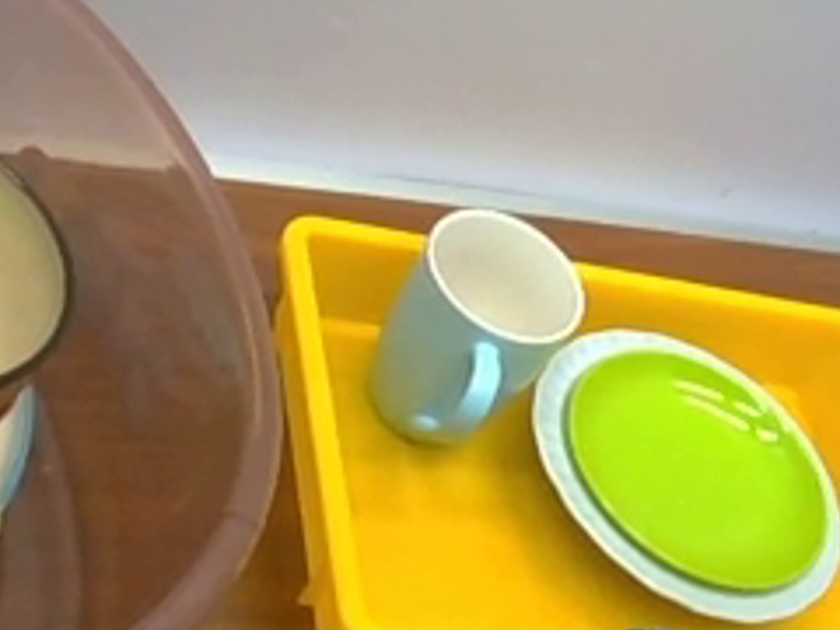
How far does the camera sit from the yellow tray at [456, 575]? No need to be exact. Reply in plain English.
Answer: The depth of the yellow tray at [456, 575] is 67 centimetres.
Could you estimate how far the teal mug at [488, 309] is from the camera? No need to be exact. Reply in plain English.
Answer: Along the camera's viewing axis, the teal mug at [488, 309] is 66 centimetres out.
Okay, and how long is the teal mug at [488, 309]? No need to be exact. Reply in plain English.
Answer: Tip to tip, the teal mug at [488, 309] measures about 12 centimetres.
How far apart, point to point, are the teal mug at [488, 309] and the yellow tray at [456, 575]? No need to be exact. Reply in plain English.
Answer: A straight line from the teal mug at [488, 309] to the yellow tray at [456, 575] would be 13 centimetres long.
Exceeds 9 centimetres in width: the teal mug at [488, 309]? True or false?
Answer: False
